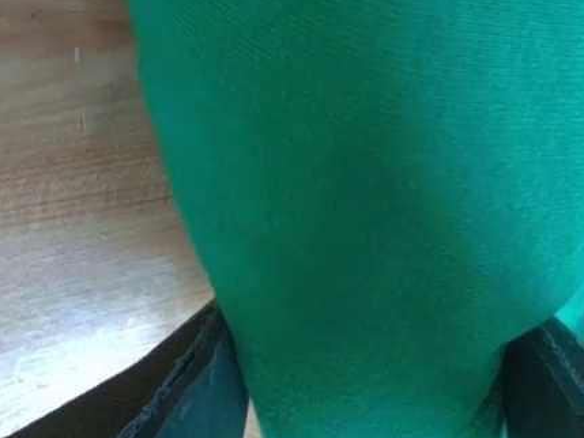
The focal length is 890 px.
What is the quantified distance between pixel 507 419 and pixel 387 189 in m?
0.050

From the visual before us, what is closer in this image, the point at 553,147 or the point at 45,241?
the point at 553,147

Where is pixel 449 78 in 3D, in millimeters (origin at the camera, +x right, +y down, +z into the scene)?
(19, -17, 105)

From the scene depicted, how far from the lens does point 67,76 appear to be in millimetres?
128

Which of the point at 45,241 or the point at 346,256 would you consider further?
the point at 45,241

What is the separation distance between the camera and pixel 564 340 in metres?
0.119

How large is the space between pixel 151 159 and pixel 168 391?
0.166 ft

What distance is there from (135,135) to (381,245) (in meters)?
0.044

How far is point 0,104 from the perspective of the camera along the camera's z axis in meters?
0.125

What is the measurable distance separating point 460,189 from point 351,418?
1.67 inches

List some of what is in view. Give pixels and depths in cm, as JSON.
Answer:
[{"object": "green cloth", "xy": [399, 117], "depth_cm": 10.7}]

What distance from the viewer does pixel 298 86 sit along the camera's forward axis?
0.106m

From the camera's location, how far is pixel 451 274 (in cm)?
12.1

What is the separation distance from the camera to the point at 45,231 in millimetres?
140

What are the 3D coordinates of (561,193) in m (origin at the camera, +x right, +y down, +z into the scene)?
(0.038, -0.003, 0.120)

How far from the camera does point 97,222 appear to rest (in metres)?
0.143

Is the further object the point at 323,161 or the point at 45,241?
the point at 45,241

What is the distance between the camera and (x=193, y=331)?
12.6cm
